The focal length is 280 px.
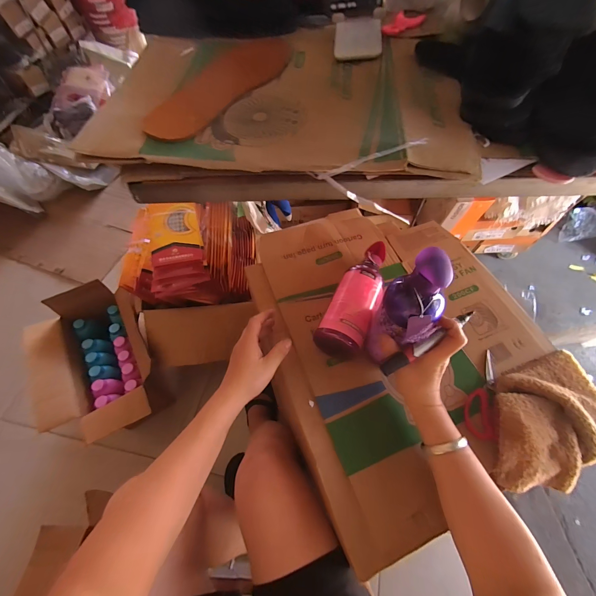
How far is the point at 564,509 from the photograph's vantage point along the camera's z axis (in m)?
0.78

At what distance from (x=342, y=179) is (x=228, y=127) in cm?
14.9

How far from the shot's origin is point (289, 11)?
1.457 feet

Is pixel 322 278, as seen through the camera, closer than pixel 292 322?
No

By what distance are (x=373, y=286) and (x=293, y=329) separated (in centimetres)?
15.6

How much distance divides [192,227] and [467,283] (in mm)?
608

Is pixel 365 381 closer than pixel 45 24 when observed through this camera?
Yes

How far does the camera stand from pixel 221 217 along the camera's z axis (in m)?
0.77

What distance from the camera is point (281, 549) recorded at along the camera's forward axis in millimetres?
377

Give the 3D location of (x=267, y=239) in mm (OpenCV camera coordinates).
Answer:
(-63, -119, 571)

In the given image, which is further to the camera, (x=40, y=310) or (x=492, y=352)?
(x=40, y=310)

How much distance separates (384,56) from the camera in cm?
38.2

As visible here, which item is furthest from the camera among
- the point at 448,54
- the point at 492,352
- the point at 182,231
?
the point at 182,231

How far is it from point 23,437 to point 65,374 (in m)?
0.34

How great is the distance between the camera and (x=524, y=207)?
804mm

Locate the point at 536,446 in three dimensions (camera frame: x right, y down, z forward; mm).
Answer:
(321, 200, 377)

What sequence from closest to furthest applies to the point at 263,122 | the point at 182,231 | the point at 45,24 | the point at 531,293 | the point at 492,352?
the point at 263,122, the point at 492,352, the point at 182,231, the point at 531,293, the point at 45,24

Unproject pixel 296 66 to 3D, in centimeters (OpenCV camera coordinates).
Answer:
(-0.2, -32.7, 39.6)

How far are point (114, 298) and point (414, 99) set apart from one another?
2.884 ft

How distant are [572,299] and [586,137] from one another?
1.10 meters

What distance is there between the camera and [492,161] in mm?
305

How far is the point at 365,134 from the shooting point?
31.2 centimetres

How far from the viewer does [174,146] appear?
31.4cm
